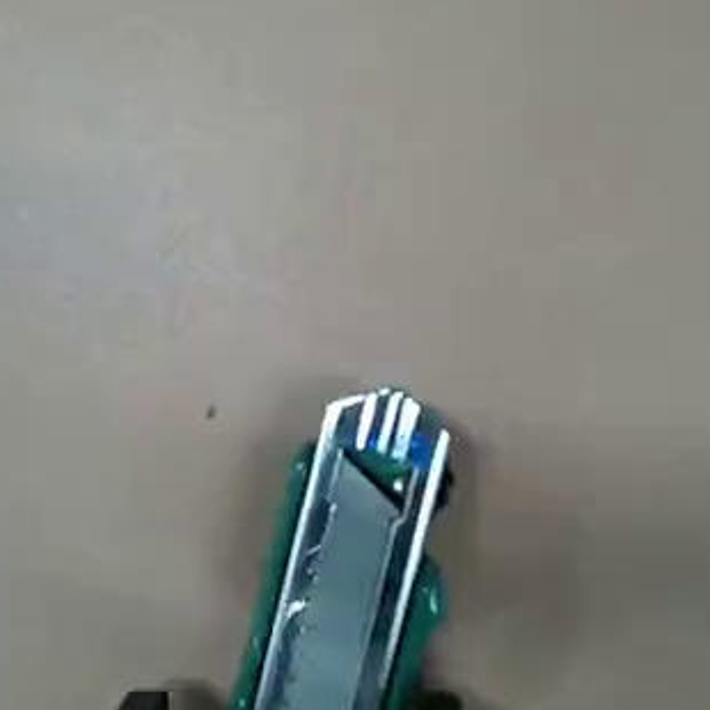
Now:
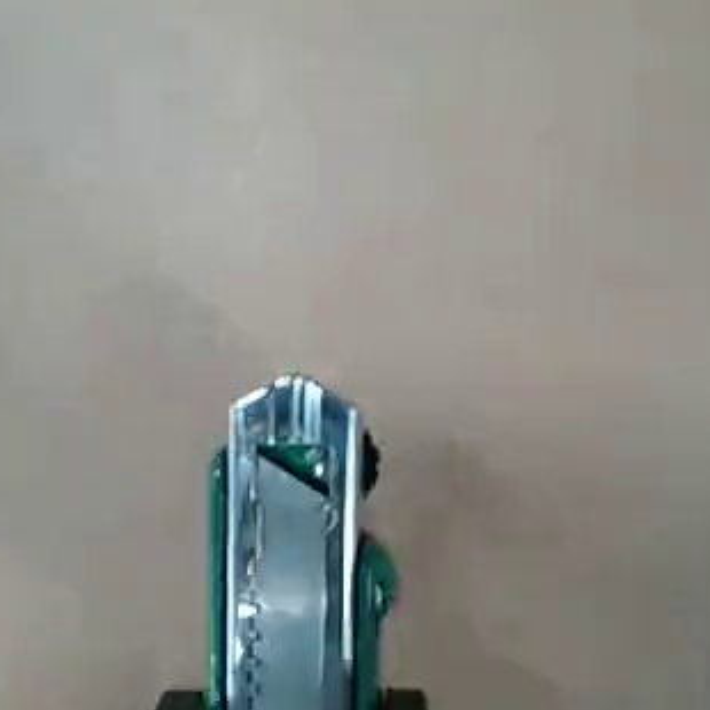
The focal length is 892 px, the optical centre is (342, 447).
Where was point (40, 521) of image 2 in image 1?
out of view
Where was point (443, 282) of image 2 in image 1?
[483, 125]
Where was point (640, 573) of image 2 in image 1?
out of view
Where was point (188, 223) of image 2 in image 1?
[125, 122]
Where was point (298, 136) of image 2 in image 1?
out of view
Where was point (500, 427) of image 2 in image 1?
[604, 306]
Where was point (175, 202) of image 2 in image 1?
[102, 99]
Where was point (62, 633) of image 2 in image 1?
out of view
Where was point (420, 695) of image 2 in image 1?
on the gripper
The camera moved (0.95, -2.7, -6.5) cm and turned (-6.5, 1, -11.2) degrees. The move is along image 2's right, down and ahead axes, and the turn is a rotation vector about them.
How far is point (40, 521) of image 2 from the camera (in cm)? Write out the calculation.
Same point in image 1: out of view, so can't triangulate
Depth by eye ~ 22.7 cm
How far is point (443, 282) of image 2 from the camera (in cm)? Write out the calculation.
Same point in image 1: (483, 125)
Lens distortion: small
With the camera's turn undone = (483, 125) rotated by (6.5, -1, 11.2) degrees = (546, 41)
Shift in y = 41 - 282 = -241 px
Pixels from centre = 41 - 447 = -406 px
Depth = (focal length * move down - pixels from centre * move ahead) / shift = (892 * (-2.7) - (-406) * (-6.5)) / (-241) = (-2408.4 - 2639) / (-241) = -5047.4 / (-241) = 20.9 cm
